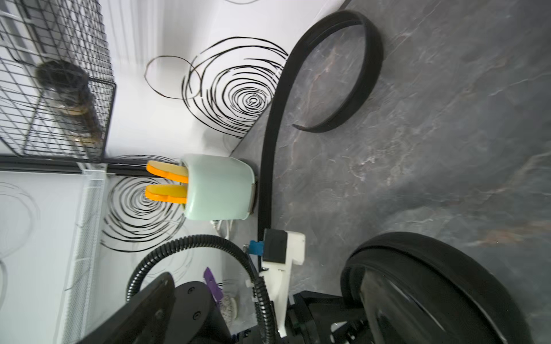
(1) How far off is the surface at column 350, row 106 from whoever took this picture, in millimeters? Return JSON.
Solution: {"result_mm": 282}
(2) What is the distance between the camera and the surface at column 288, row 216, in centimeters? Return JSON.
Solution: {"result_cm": 44.5}
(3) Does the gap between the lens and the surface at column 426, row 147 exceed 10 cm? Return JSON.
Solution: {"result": true}
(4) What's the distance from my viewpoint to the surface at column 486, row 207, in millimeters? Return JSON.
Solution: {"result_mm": 174}
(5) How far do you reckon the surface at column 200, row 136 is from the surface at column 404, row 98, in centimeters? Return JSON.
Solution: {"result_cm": 52.8}
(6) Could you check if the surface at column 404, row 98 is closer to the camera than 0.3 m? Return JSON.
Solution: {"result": true}
